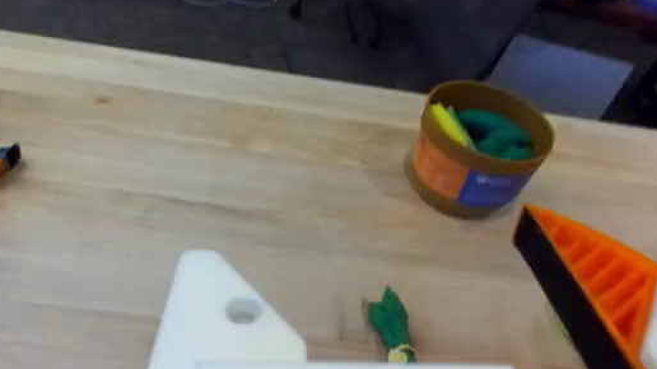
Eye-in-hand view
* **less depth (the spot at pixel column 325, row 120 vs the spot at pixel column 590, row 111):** The spot at pixel column 325, row 120
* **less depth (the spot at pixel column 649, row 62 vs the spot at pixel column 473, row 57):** The spot at pixel column 473, row 57
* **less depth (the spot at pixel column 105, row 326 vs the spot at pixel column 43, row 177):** The spot at pixel column 105, row 326
